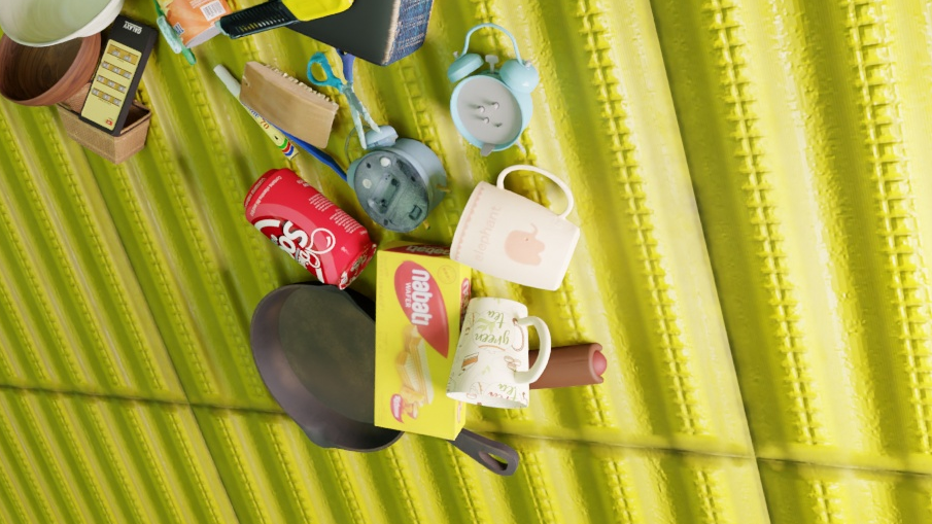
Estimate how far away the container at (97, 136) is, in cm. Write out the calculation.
Edge pixels: (59, 103), (140, 150)
Real size parallel to the image plane ≈ 11.6 cm
Size in the image = √((140 - 59)² + (150 - 103)²) = 94 px
Focal length ≈ 940 px
Distance from the camera = focal length × real size / size in the image = 940 × 11.6 / 94 = 116.0 cm
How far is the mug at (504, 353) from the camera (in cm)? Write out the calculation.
Edge pixels: (515, 301), (489, 407)
Real size parallel to the image plane ≈ 10.7 cm
Size in the image = √((515 - 489)² + (407 - 301)²) = 109 px
Distance from the camera = focal length × real size / size in the image = 940 × 10.7 / 109 = 92.3 cm
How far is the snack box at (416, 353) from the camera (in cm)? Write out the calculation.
Edge pixels: (425, 244), (420, 435)
Real size parallel to the image plane ≈ 20.1 cm
Size in the image = √((425 - 420)² + (435 - 244)²) = 191 px
Distance from the camera = focal length × real size / size in the image = 940 × 20.1 / 191 = 98.9 cm
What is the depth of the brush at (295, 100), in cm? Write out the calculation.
Edge pixels: (242, 79), (332, 126)
Real size parallel to the image plane ≈ 10.8 cm
Size in the image = √((332 - 242)² + (126 - 79)²) = 102 px
Distance from the camera = focal length × real size / size in the image = 940 × 10.8 / 102 = 99.5 cm
